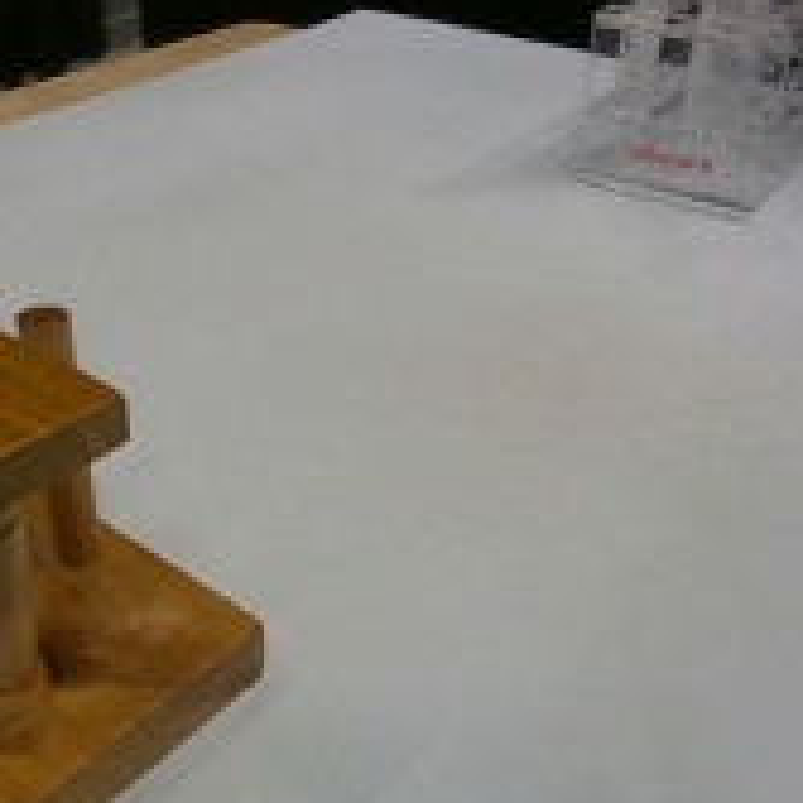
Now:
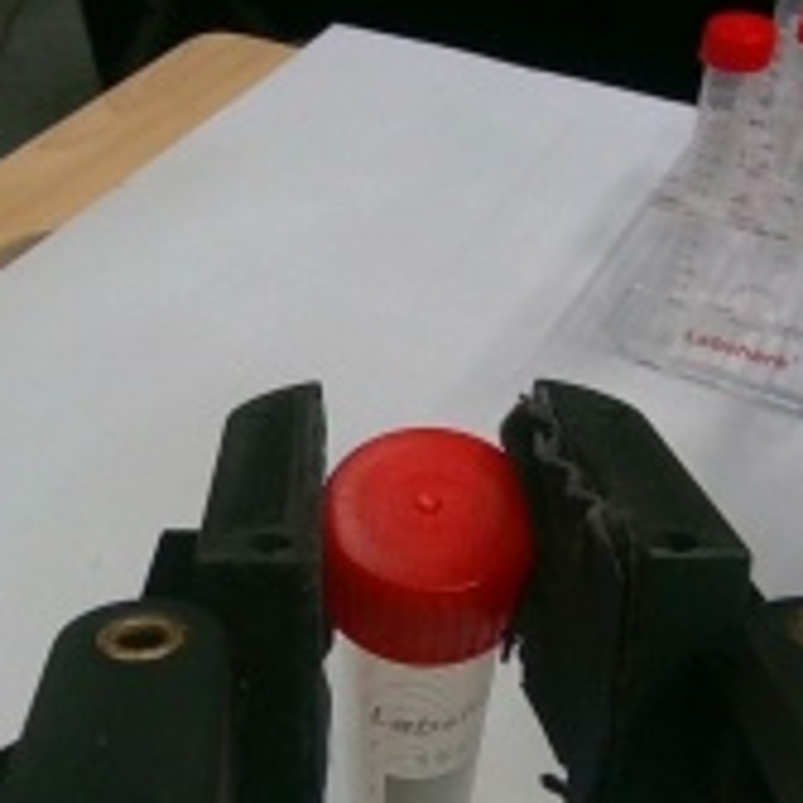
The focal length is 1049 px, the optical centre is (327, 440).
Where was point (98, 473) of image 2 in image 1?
[113, 206]
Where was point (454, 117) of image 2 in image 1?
[455, 60]
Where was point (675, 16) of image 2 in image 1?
hidden
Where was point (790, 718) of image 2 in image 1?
on the gripper
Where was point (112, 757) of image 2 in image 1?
on the gripper
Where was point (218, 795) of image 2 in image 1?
on the gripper
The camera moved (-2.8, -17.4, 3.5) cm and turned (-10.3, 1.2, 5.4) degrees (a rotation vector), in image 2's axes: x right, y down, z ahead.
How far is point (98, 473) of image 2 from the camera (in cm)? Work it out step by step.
In image 1: (113, 206)
Lens distortion: small
Corrected for the turn = (113, 206) rotated by (10.3, -1.2, -5.4) degrees = (45, 20)
Disparity in y = 20 - 473 = -453 px
Pixels from centre = 20 - 440 = -420 px
Depth = (focal length · move down - pixels from centre · move ahead) / disparity = (1049 · (-17.4) - (-420) · 3.5) / (-453) = (-18252.6 - (-1470)) / (-453) = -16782.6 / (-453) = 37.0 cm
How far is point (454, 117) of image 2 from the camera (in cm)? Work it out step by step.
In image 1: (455, 60)
Lens distortion: small
Corrected for the turn = (455, 60) rotated by (10.3, -1.2, -5.4) degrees = (394, -180)
Disparity in y = -180 - 117 = -297 px
Pixels from centre = -180 - 440 = -620 px
Depth = (focal length · move down - pixels from centre · move ahead) / disparity = (1049 · (-17.4) - (-620) · 3.5) / (-297) = (-18252.6 - (-2170)) / (-297) = -16082.6 / (-297) = 54.2 cm
